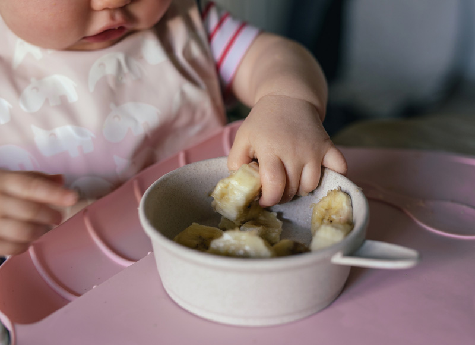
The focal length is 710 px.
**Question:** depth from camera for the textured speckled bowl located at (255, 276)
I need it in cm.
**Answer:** approximately 33.9 cm

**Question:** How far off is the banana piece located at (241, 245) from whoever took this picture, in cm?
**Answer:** approximately 36.1 cm

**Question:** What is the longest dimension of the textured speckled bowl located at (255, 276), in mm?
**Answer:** approximately 134 mm

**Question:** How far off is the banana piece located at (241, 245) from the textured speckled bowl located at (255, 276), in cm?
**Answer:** approximately 2.6 cm

